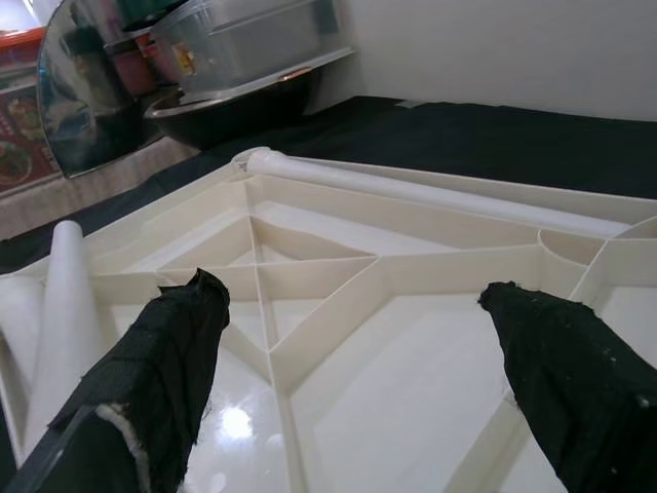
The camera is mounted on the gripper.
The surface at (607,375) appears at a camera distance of 6.4 cm.
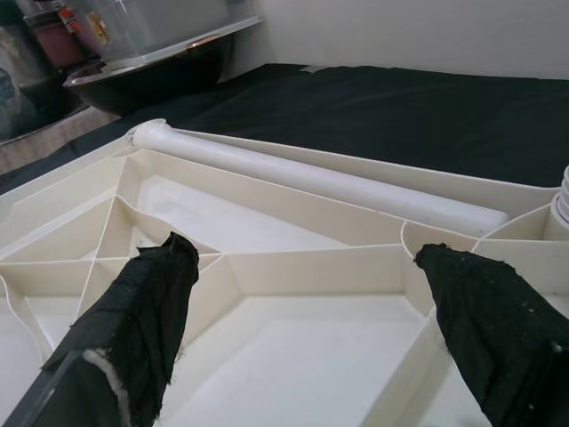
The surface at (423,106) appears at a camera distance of 40.0 cm.
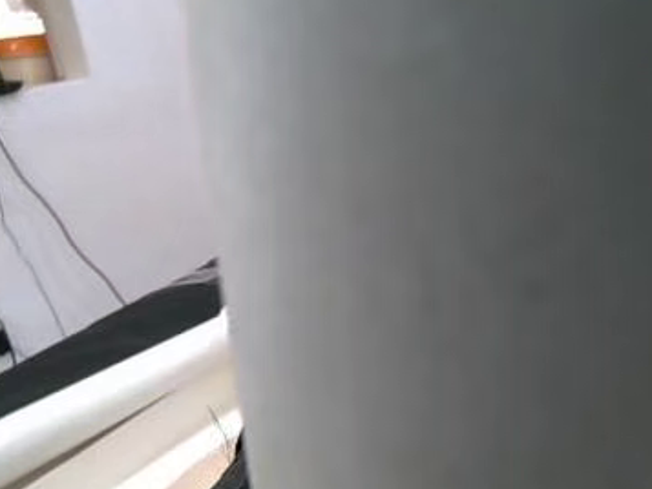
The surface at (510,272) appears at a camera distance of 4.4 cm.
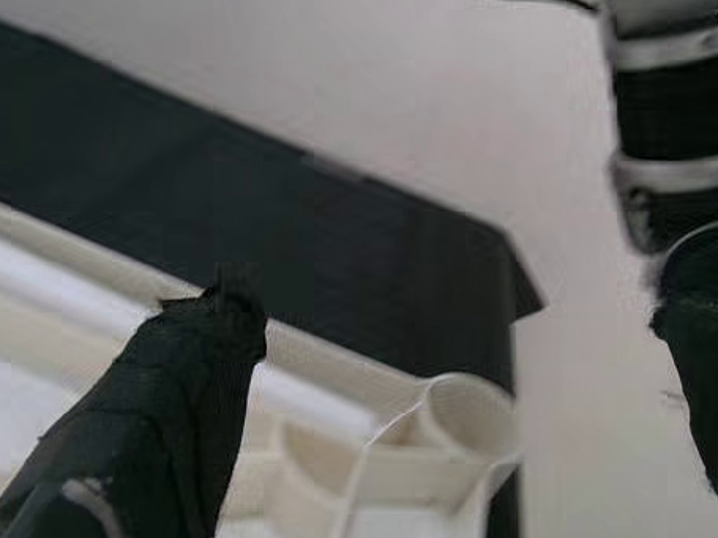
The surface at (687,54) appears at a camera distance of 22.6 cm.
